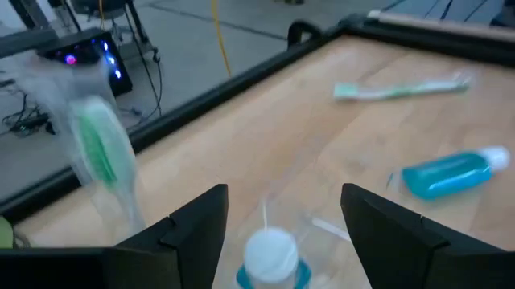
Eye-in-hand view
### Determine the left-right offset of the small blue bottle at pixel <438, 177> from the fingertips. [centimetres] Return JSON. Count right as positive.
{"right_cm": 14.2}

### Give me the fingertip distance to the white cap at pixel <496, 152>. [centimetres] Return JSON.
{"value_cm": 23.4}

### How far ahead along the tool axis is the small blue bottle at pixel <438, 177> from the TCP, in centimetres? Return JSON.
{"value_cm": 10.2}

